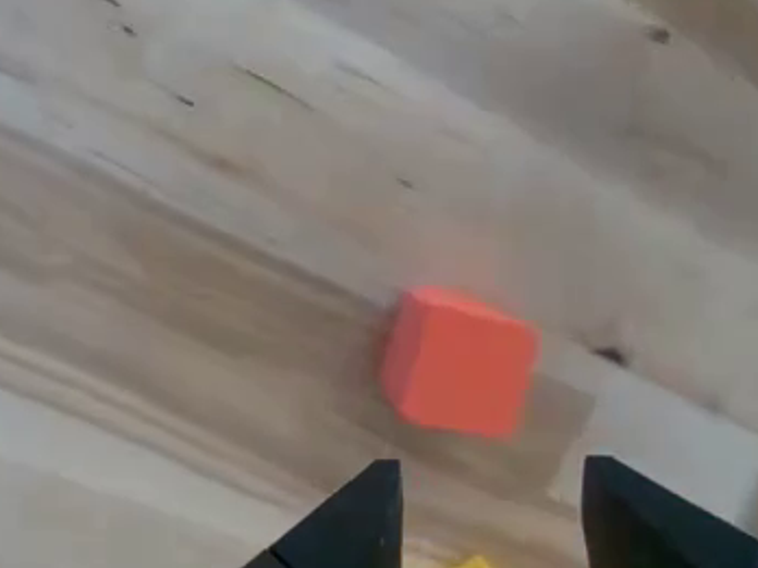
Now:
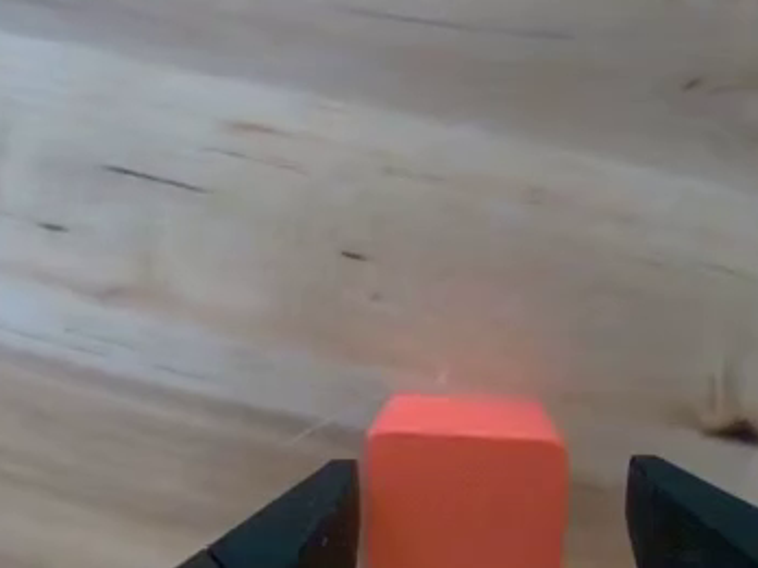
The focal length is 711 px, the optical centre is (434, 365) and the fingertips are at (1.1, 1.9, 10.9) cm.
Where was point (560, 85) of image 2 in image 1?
[561, 103]
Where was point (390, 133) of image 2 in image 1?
[449, 104]
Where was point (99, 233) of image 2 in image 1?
[220, 115]
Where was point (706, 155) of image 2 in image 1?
[634, 174]
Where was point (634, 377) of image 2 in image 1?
[559, 306]
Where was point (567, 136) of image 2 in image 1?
[558, 137]
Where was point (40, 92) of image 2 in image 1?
out of view
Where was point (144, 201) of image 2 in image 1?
[262, 102]
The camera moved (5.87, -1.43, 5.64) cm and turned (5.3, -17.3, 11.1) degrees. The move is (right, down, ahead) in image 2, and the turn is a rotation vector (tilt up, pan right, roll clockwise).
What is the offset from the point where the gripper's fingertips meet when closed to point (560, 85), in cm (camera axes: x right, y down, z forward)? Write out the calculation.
Match in image 1: (561, 103)
Lens distortion: small
With the camera's turn undone = (561, 103) rotated by (-5.3, 17.3, -11.1) degrees = (740, 113)
Parallax in x = 740 - 560 = 180 px
Pixels from centre = 740 - 434 = 306 px
Depth = (focal length * move right - pixels from centre * move ahead) / parallax = (711 * 5.87 - 306 * 5.64) / 180 = (4173.57 - 1725.84) / 180 = 2447.73 / 180 = 13.6 cm
Right of the camera = (x - centre x) * depth / focal length = (560 - 434) * 13.6 / 711 = 2.4 cm
Down from the camera = (y - centre y) * depth / focal length = (85 - 365) * 13.6 / 711 = -5.4 cm
From the fingertips = (right, down, depth) - fingertips = (2.4, -5.4, 13.6) - (1.1, 1.9, 10.9) = (1.3, -7.3, 2.7) cm
Would the fingertips close on that exact spot? no
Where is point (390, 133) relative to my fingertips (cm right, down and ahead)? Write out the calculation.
Match in image 1: (449, 104)
Lens distortion: small
With the camera's turn undone = (449, 104) rotated by (-5.3, 17.3, -11.1) degrees = (620, 148)
Parallax in x = 620 - 390 = 230 px
Pixels from centre = 620 - 434 = 186 px
Depth = (focal length * move right - pixels from centre * move ahead) / parallax = (711 * 5.87 - 186 * 5.64) / 230 = (4173.57 - 1049.04) / 230 = 3124.53 / 230 = 13.6 cm
Right of the camera = (x - centre x) * depth / focal length = (390 - 434) * 13.6 / 711 = -0.8 cm
Down from the camera = (y - centre y) * depth / focal length = (133 - 365) * 13.6 / 711 = -4.4 cm
From the fingertips = (right, down, depth) - fingertips = (-0.8, -4.4, 13.6) - (1.1, 1.9, 10.9) = (-1.9, -6.3, 2.7) cm
Would the fingertips close on that exact spot? no
